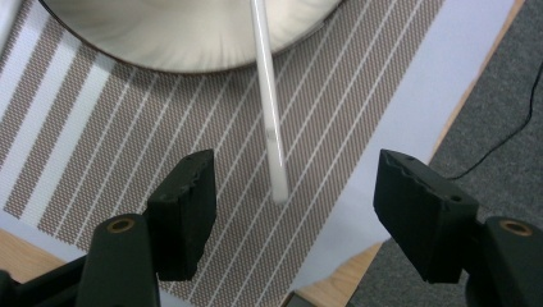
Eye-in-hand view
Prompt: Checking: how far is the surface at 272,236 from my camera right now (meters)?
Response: About 0.166 meters.

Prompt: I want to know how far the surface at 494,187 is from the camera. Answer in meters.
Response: About 0.806 meters.

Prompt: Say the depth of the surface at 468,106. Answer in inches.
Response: About 31.2 inches.

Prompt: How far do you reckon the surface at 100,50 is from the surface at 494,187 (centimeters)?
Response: About 100.9 centimeters.

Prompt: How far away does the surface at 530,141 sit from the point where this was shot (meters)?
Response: About 0.798 meters.

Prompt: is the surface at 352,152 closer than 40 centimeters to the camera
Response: Yes.

